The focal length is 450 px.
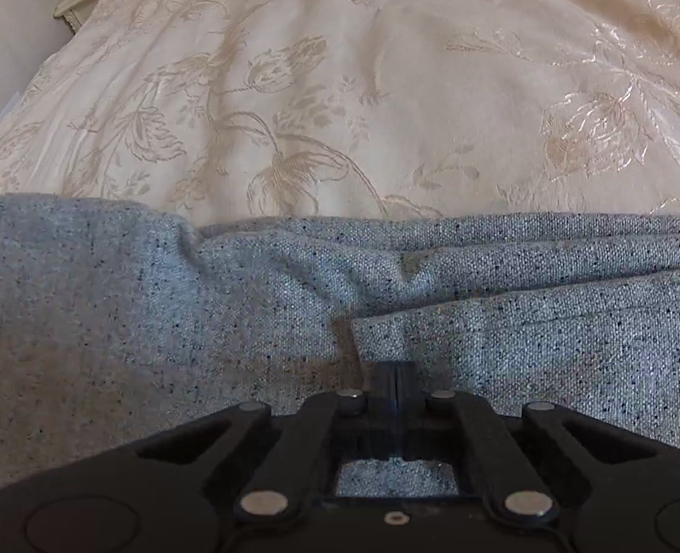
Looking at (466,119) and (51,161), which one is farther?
(51,161)

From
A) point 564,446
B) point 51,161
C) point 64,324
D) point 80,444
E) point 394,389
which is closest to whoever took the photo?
point 564,446

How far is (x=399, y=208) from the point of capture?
18.5cm

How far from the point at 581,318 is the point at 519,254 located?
0.032 metres

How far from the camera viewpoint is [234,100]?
0.266 m

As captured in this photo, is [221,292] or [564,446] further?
[221,292]

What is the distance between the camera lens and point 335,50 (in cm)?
26.6

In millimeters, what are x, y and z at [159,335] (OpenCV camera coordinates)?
(-73, 24, 169)

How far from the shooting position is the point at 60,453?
0.520ft

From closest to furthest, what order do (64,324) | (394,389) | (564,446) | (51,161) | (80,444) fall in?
(564,446) < (394,389) < (80,444) < (64,324) < (51,161)

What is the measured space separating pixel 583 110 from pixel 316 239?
14.6 centimetres

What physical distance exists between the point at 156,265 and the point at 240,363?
0.196 ft

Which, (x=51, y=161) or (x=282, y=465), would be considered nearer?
(x=282, y=465)

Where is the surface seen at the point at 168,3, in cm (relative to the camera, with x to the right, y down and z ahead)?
(-22.3, -33.0, 45.1)

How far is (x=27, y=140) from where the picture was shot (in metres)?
0.362

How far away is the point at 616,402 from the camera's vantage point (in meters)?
0.118

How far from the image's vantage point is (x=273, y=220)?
188 millimetres

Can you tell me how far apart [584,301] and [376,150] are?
118 millimetres

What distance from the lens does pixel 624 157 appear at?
0.551ft

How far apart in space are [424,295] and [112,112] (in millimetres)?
312

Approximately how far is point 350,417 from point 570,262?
0.318 feet

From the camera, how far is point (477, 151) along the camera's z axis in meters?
0.190

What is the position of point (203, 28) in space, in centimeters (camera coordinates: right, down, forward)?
(-13.3, -22.6, 35.7)
